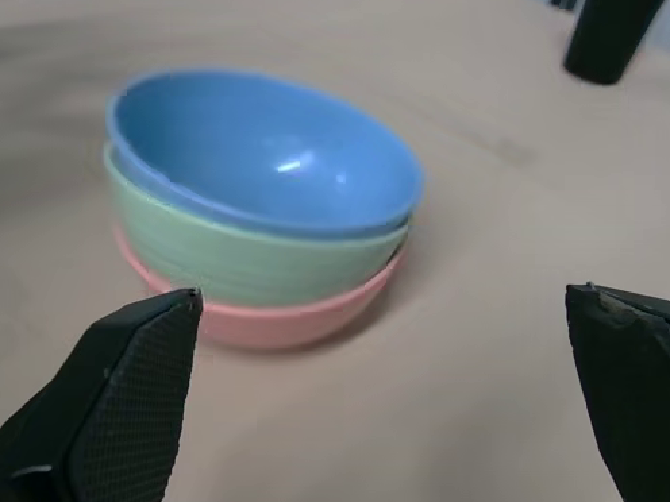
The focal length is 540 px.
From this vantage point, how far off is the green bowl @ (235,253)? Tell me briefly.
The camera is separated from the green bowl @ (235,253) by 7.5 in.
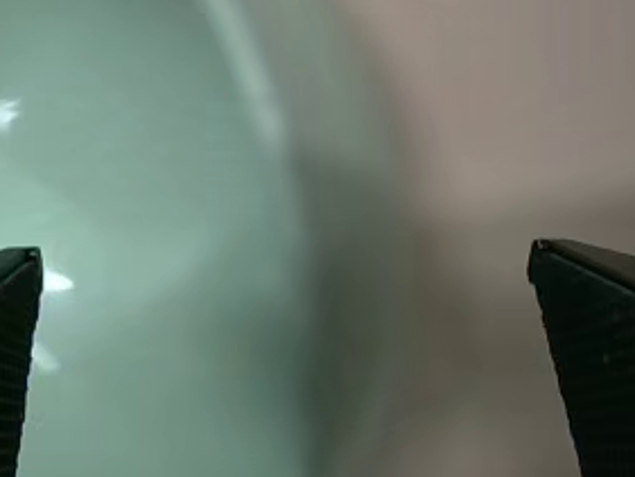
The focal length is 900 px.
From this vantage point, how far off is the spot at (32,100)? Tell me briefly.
The camera is separated from the spot at (32,100) by 7.3 in.
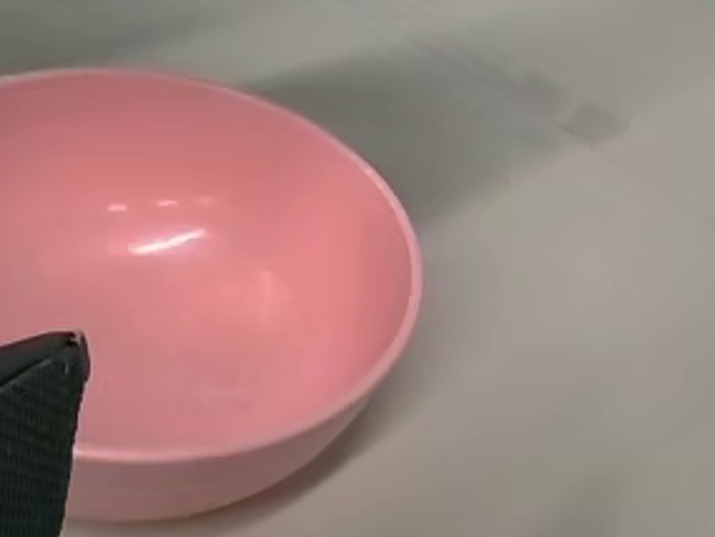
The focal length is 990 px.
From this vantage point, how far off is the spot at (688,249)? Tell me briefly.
The camera is separated from the spot at (688,249) by 14.0 in.
